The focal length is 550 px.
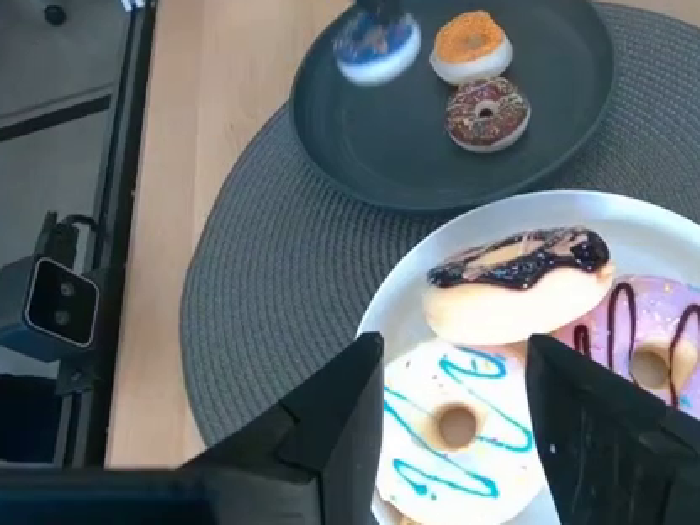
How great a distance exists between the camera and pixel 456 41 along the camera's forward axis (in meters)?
0.331

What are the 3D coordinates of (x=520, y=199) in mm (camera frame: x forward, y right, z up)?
(271, 87, 32)

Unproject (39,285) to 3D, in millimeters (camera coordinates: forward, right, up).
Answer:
(313, -166, -13)

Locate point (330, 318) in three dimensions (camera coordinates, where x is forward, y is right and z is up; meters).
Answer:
(0.300, -0.010, -0.031)

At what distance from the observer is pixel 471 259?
9.33 inches

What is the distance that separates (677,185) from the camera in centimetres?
27.4

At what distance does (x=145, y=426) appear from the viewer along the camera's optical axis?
0.310m

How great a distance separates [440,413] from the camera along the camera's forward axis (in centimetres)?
23.1

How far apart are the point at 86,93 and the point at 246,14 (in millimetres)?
1860

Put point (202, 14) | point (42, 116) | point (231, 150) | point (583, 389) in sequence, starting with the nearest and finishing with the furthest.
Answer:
point (583, 389) → point (231, 150) → point (202, 14) → point (42, 116)

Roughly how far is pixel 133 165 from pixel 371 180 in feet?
0.645

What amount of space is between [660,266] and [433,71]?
7.56 inches

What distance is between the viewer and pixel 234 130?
1.318 feet

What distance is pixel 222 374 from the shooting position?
0.307 m

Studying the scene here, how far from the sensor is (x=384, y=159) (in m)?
0.333

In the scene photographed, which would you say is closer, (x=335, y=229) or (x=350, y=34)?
(x=350, y=34)

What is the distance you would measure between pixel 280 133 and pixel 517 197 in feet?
0.588

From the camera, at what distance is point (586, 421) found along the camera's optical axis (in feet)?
0.252

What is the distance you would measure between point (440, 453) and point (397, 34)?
207mm

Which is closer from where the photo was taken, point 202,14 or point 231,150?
point 231,150

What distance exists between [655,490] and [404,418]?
0.175 m

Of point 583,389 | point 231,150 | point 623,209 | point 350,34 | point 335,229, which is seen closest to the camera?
point 583,389
